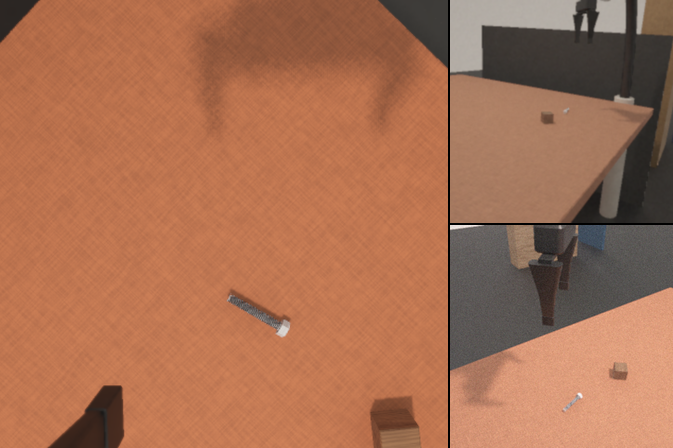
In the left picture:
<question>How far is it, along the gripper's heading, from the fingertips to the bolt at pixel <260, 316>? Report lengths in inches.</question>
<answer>It's 9.4 in.</answer>
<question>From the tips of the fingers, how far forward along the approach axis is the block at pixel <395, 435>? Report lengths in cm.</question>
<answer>About 21.6 cm, forward only.</answer>
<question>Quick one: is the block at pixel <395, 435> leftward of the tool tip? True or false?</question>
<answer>False.</answer>
